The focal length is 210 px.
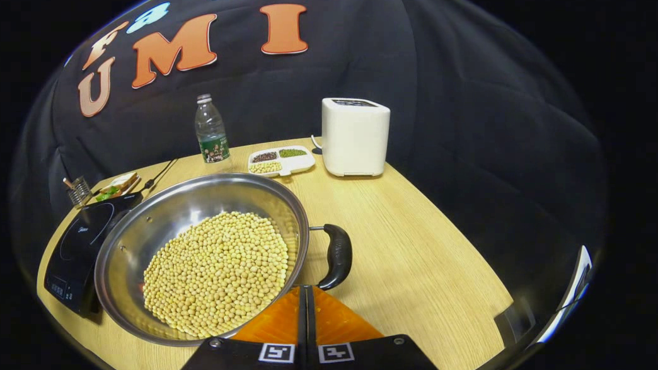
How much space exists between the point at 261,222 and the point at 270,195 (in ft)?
0.15

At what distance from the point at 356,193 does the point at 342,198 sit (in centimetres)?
3.2

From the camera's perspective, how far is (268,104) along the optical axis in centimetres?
64.5

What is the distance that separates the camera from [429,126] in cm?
68.3

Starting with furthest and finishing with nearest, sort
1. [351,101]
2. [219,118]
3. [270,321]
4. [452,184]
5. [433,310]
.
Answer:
[452,184] → [351,101] → [219,118] → [433,310] → [270,321]

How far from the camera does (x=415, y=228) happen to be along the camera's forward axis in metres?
0.28

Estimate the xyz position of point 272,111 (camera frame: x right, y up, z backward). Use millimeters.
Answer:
(-191, 303, -661)

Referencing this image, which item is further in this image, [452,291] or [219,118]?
[219,118]

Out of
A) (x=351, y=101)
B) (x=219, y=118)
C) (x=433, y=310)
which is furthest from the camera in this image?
(x=351, y=101)

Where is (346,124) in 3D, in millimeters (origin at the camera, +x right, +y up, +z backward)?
(34, 122, -345)

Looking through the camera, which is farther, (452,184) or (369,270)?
(452,184)

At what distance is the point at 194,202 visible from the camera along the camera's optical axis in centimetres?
26.3

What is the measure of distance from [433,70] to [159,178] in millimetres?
1020

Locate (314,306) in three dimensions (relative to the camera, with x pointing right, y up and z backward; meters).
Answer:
(-0.006, -0.083, -0.102)

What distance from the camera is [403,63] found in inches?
25.09

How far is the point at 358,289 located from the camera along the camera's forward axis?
192mm

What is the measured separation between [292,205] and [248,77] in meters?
0.61

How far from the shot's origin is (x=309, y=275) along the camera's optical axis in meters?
0.21

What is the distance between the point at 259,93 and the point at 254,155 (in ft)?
0.97

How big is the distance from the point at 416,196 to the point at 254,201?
0.28 m

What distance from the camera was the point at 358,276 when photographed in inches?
8.16

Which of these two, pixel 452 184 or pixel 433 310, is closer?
pixel 433 310

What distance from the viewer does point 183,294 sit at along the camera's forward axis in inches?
5.79
